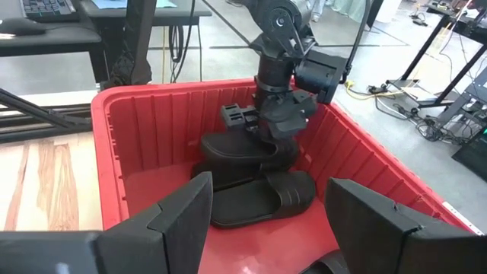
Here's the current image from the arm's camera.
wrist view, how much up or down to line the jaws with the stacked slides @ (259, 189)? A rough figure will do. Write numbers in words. Down by twenty-four centimetres.
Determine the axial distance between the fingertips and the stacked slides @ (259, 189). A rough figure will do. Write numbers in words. Thirty-seven centimetres.
